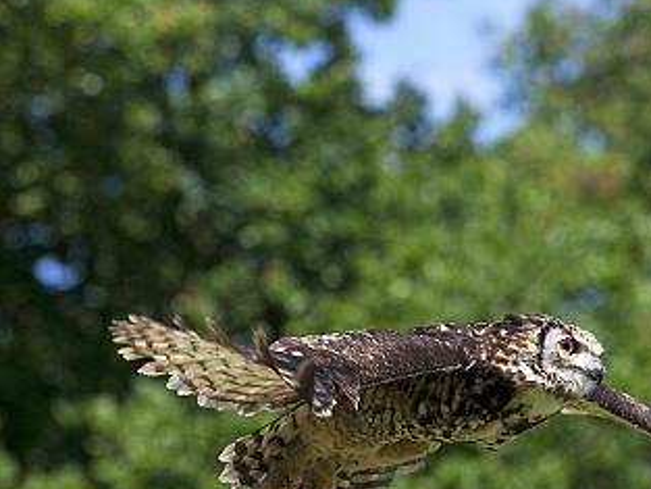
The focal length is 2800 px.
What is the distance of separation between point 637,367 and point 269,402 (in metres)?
9.79

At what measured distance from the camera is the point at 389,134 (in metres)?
18.5

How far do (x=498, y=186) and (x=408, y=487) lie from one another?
2861 mm

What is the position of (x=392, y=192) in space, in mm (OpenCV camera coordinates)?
(416, -325, 17523)

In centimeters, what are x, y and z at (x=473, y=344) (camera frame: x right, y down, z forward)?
(39, 26, 738)

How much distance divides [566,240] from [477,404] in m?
9.96

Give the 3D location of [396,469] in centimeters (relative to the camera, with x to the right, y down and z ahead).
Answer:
(20, 65, 813)

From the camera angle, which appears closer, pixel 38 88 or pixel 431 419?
pixel 431 419

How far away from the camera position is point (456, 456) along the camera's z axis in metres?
16.0

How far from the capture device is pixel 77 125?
16.6m

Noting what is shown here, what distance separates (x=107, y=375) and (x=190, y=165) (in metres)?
1.48

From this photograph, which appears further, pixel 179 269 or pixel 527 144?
pixel 527 144

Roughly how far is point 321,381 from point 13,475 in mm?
10031

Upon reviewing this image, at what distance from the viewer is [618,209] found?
20282mm

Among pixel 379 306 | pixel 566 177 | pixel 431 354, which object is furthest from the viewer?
pixel 566 177

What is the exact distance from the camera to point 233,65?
17933 millimetres

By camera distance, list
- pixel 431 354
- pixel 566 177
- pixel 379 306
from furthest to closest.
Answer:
pixel 566 177
pixel 379 306
pixel 431 354

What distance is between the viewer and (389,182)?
689 inches

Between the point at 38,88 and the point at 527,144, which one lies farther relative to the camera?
the point at 527,144

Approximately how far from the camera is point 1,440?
56.7ft

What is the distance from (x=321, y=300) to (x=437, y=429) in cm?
925

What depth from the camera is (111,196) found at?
17.1m

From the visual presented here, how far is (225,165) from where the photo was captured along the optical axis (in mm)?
17625
